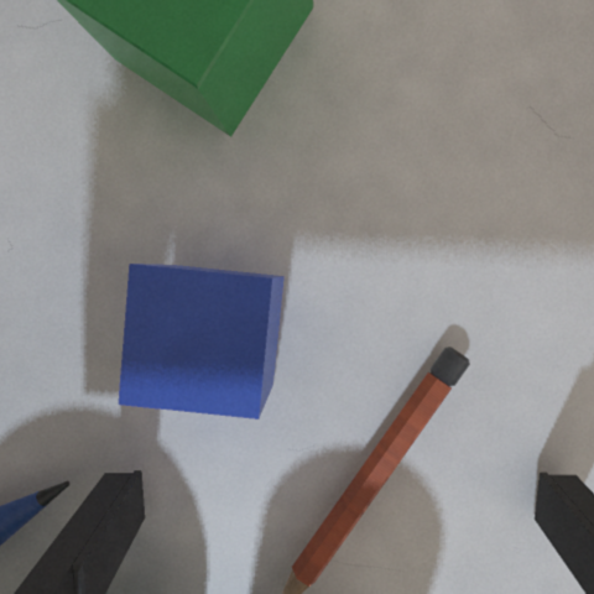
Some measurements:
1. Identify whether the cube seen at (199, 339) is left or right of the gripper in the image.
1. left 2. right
1.
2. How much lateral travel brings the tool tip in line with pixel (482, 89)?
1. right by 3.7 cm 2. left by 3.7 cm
1.
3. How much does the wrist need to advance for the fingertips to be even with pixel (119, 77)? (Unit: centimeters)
2.0 cm.
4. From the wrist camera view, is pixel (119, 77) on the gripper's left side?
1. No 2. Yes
2.
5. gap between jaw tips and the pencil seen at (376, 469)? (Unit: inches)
0.5 in.
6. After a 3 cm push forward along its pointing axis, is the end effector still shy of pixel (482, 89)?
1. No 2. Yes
1.
